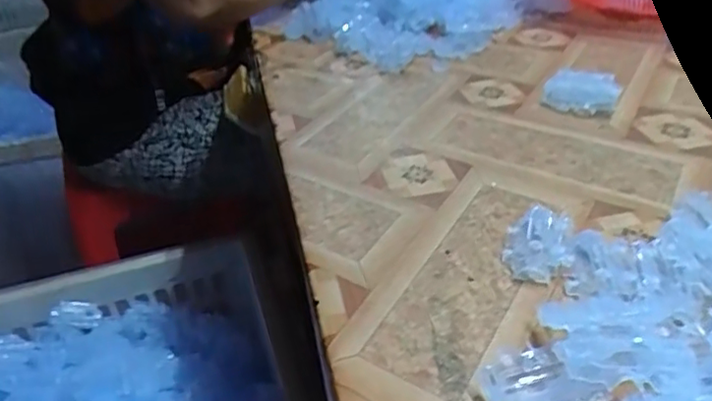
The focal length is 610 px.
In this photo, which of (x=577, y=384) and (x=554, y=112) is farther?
(x=554, y=112)

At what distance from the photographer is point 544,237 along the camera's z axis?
412 millimetres

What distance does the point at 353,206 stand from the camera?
0.468 metres

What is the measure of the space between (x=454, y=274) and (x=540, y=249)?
0.058m

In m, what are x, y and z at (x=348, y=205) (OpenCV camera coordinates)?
(-0.006, 0.004, 0.468)

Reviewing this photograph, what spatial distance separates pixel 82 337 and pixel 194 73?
15.62 inches

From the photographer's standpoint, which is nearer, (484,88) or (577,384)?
(577,384)

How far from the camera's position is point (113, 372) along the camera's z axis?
72.8 cm

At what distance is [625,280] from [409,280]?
0.133 metres

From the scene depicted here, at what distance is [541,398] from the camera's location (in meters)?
0.313

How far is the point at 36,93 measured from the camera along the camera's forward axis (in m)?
1.009

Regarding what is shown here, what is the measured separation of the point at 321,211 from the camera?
0.460 meters

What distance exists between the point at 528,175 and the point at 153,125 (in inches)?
20.17

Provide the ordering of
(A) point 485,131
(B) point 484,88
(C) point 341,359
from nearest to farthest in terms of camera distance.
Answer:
(C) point 341,359
(A) point 485,131
(B) point 484,88

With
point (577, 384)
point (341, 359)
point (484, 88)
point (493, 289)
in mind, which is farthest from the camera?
point (484, 88)

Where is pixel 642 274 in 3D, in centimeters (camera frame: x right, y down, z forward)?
(17.5, 4.5, 37.4)

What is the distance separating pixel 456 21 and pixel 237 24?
263mm

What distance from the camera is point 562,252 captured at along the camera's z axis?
40.2cm

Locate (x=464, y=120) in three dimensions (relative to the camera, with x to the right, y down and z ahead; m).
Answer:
(0.101, -0.074, 0.569)

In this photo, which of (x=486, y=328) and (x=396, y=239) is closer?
(x=486, y=328)

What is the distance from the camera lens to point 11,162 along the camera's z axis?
108.3 centimetres

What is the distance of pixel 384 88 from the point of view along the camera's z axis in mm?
636

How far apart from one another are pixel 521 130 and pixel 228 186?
430 millimetres
